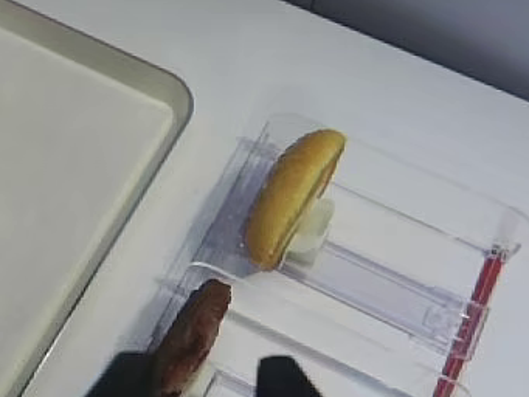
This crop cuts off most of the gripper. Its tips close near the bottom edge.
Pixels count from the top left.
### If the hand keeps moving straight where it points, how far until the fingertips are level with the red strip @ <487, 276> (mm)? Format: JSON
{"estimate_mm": 350}

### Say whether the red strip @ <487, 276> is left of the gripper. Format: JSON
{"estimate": false}

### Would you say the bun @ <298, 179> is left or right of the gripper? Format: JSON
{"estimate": "right"}

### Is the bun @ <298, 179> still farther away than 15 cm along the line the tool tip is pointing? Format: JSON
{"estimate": true}

